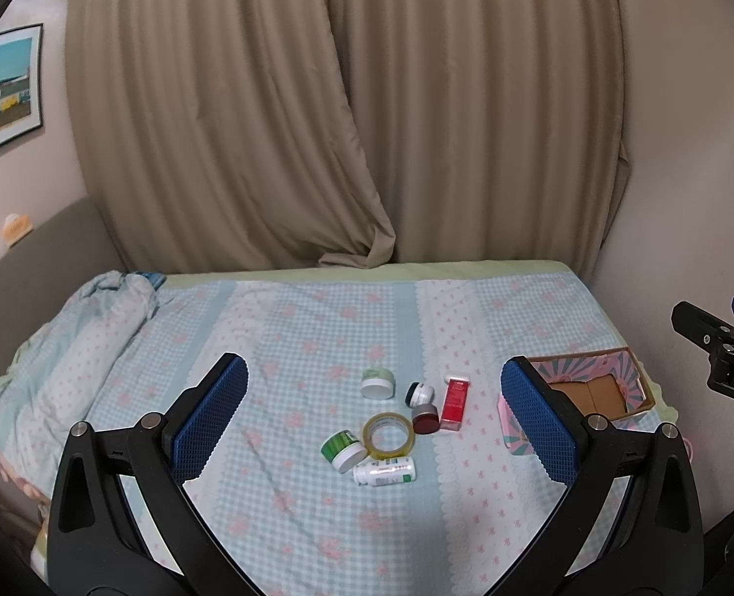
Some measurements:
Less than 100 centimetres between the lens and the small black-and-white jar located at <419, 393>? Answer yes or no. yes
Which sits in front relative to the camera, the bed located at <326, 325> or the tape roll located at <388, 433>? the tape roll
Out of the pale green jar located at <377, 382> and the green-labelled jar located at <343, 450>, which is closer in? the green-labelled jar
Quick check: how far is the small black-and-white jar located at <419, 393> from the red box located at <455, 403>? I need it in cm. around 7.4 centimetres
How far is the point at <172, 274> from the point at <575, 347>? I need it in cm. around 146.1 centimetres
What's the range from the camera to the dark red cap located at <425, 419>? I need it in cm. around 53.6 centimetres
